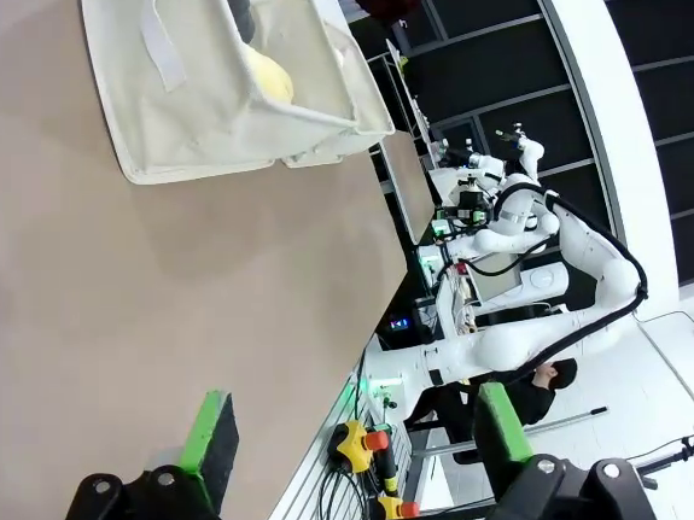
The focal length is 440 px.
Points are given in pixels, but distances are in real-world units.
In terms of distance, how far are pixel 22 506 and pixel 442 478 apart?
4.684 ft

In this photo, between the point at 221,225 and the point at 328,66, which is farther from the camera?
the point at 328,66

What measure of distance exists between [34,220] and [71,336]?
78mm

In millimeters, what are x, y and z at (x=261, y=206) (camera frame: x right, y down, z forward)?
(-103, -64, 518)

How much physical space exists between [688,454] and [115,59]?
970mm

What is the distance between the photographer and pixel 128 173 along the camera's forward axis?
1.046 ft

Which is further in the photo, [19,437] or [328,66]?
[328,66]

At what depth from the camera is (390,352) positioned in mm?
1076

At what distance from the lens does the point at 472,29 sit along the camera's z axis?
378.8cm

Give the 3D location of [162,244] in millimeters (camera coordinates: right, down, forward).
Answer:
(-153, -14, 341)

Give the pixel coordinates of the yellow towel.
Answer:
(270, 77)

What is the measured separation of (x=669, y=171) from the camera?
11.245 ft

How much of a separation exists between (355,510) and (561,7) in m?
4.40

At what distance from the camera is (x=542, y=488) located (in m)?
0.08

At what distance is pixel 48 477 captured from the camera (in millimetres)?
185

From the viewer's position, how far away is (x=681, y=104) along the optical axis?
3189 millimetres

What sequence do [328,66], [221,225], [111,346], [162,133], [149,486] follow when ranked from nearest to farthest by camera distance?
[149,486], [111,346], [162,133], [221,225], [328,66]

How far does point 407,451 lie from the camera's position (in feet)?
3.84
